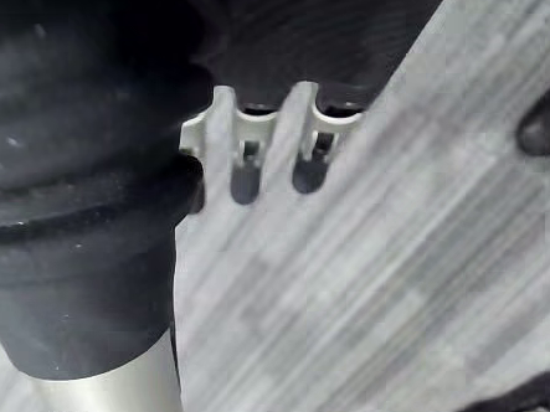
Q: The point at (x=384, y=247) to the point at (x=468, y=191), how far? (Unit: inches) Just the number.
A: 4.8
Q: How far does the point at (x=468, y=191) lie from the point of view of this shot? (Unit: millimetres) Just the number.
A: 525
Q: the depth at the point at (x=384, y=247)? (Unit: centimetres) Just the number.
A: 54.3
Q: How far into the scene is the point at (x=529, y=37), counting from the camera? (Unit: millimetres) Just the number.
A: 514
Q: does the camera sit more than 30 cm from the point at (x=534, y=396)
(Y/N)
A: Y
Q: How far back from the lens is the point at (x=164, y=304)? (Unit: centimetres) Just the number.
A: 6.3
